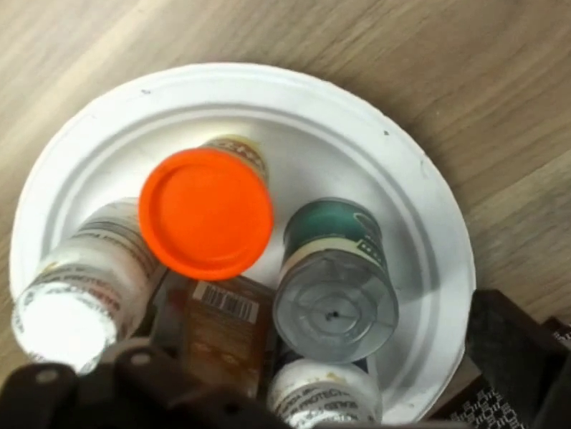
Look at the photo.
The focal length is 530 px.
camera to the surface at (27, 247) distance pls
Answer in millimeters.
It's about 243 mm away.

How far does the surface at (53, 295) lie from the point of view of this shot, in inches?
Close to 6.9 in.

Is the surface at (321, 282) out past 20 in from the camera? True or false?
False.

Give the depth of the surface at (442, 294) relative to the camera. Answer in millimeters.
239 mm from the camera.

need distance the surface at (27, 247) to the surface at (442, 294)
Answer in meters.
Roughly 0.195 m in a straight line.

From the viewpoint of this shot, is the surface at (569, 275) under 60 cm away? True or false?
True.

